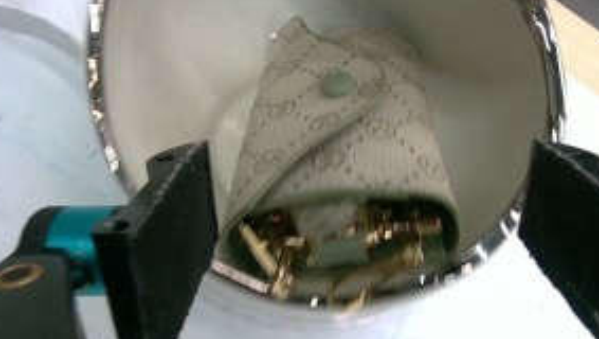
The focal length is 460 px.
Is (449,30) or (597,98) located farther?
(597,98)

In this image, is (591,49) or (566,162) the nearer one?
(566,162)

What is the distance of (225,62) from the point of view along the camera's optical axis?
0.17 metres

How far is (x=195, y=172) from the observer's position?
0.10 meters

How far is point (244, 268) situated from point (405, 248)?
4.3cm

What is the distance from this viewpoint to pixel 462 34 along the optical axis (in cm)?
14.8

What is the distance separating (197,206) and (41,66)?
0.14 m

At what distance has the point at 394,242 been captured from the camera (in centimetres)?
11.7

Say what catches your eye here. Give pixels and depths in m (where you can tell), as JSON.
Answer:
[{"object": "beige patterned pouch", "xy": [350, 123]}, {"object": "white bowl", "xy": [159, 15], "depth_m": 0.143}]

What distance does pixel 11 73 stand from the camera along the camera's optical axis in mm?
199

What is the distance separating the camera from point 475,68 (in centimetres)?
15.2

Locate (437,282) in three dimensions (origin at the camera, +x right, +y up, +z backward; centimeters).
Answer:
(3.5, -2.9, -11.3)

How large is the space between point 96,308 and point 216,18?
11.5 centimetres

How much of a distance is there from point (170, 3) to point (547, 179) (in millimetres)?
118

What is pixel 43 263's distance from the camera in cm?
7.2

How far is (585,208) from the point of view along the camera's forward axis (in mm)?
83

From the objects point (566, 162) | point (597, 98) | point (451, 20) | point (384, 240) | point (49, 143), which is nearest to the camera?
point (566, 162)

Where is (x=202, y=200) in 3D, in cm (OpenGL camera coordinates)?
(-2.0, -0.7, -9.9)
